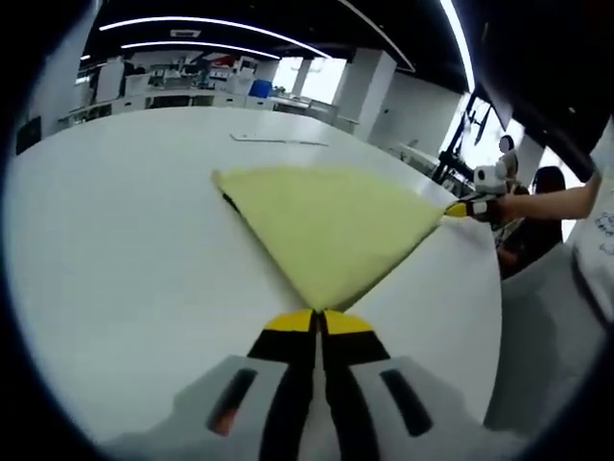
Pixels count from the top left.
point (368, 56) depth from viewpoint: 331.6 centimeters
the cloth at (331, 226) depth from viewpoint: 22.2 centimeters
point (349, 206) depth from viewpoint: 27.2 centimeters
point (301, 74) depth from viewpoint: 566.9 centimeters
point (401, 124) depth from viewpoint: 451.4 centimeters
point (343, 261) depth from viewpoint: 18.2 centimeters
